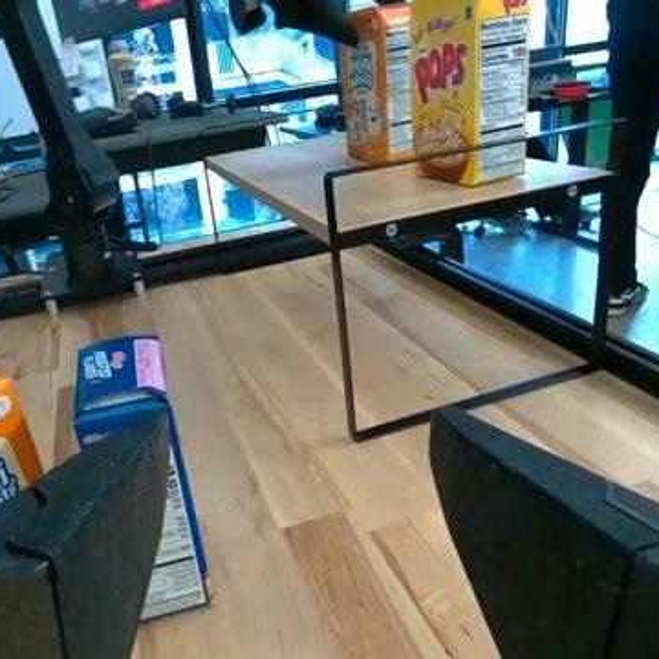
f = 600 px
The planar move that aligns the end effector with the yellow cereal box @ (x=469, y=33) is 12.2 centimetres right and 9.9 centimetres up.
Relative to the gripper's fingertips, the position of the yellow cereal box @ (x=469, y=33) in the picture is higher.
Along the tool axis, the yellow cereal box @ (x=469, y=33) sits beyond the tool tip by 31.1 centimetres.
